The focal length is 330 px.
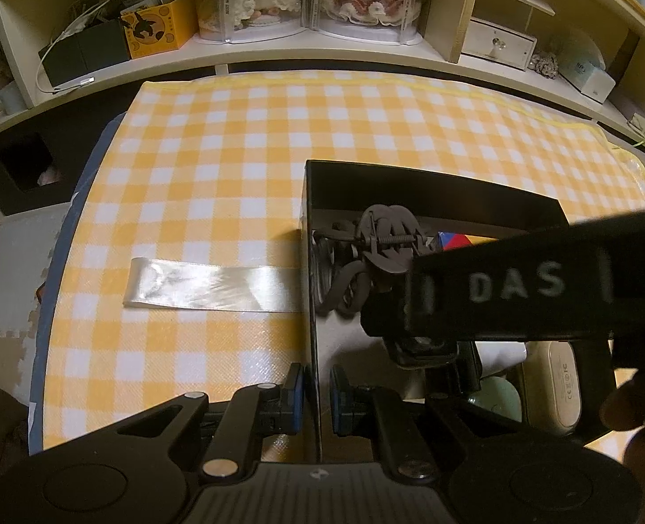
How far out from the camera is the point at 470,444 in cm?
6.0

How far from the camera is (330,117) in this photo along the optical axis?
304 mm

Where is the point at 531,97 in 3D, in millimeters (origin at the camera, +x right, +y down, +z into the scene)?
(371, -305, 452)

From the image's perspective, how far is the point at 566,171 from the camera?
0.328 meters

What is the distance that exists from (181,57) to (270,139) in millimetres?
279

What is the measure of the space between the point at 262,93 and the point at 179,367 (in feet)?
0.909

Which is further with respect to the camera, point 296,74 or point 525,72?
point 525,72

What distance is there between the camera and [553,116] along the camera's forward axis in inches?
15.14

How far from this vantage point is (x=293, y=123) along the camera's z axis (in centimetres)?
29.4

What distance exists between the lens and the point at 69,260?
19.0 cm

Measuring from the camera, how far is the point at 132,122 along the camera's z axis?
0.266m

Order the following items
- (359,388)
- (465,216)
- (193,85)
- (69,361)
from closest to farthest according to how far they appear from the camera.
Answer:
(359,388) < (69,361) < (465,216) < (193,85)

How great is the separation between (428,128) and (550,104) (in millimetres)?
380

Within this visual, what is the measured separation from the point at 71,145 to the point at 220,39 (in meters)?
0.341

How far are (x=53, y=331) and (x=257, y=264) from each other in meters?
0.153

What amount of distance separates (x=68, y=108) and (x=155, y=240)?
448 millimetres

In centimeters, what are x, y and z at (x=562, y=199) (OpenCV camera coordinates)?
(27.3, -8.0, 30.3)

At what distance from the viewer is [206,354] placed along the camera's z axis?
184 mm

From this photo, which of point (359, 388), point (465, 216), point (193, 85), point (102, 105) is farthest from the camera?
point (102, 105)

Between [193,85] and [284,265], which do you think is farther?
[193,85]

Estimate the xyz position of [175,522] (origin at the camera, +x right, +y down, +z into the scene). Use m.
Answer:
(-0.024, 0.042, 0.037)

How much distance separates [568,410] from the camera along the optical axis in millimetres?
154

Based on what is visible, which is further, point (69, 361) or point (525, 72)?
point (525, 72)
